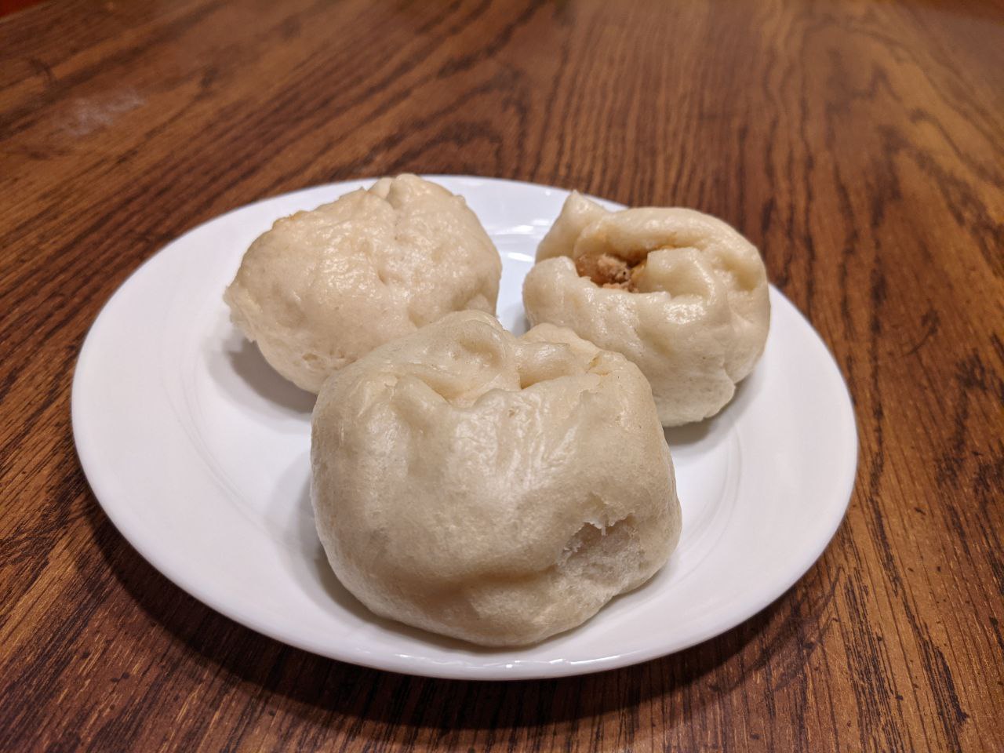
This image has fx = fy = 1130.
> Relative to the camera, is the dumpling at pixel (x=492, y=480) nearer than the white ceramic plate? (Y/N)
Y
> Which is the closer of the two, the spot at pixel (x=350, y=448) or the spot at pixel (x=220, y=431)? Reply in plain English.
The spot at pixel (x=350, y=448) is the nearer one.
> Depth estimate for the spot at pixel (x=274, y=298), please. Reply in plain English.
The spot at pixel (x=274, y=298) sits about 0.301 metres away.
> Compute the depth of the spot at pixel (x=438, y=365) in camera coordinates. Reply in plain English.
About 0.270 metres from the camera.
